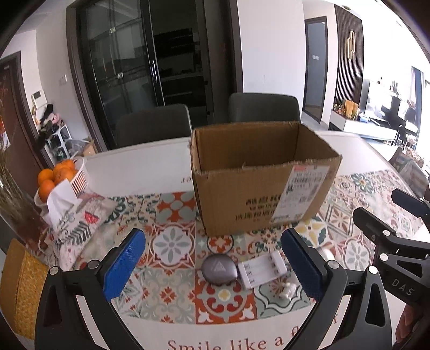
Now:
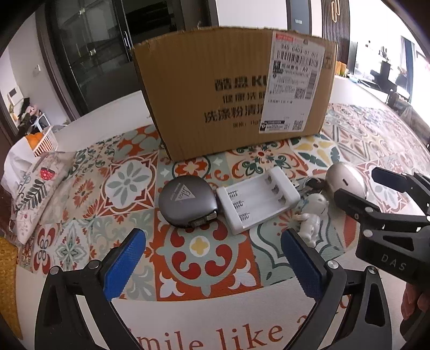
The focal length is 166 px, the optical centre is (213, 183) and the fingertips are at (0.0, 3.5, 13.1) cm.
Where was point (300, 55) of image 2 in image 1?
[308, 177]
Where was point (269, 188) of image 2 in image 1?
[270, 263]
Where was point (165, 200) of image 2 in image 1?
[205, 268]
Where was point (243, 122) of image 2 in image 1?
[260, 219]
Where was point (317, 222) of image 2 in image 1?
[294, 287]
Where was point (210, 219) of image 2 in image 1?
[232, 280]
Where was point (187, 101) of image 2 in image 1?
[226, 209]
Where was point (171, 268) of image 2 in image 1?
[206, 306]
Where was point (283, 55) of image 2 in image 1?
[296, 180]
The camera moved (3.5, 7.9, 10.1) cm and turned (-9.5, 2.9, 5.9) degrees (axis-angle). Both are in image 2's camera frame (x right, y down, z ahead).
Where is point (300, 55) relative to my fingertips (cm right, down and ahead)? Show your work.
Same point in image 1: (308, 177)
Lens distortion: too large to triangulate
Estimated depth ≈ 12.0 cm
Right of the camera ≈ 9.4 cm
Down from the camera ≈ -13.7 cm
From the fingertips = (right, down, depth) − fingertips = (9.4, -13.7, 12.0) − (0.0, 3.5, 13.1) = (9.4, -17.2, -1.1) cm
Between the fingers? no
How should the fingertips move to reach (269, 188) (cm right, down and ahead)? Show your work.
Same point in image 1: (270, 263)
Lens distortion: too large to triangulate
Estimated depth ≈ 16.7 cm
Right of the camera ≈ 5.9 cm
Down from the camera ≈ 0.6 cm
From the fingertips = (right, down, depth) − fingertips = (5.9, 0.6, 16.7) − (0.0, 3.5, 13.1) = (5.9, -2.9, 3.6) cm
Between the fingers? no
